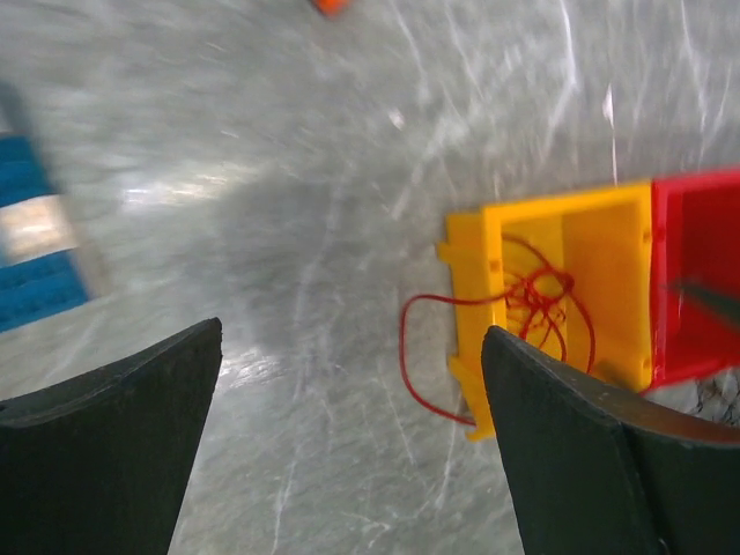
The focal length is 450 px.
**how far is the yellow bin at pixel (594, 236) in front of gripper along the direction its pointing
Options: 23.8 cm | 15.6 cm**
15.6 cm

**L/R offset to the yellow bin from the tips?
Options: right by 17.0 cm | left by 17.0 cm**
right by 17.0 cm

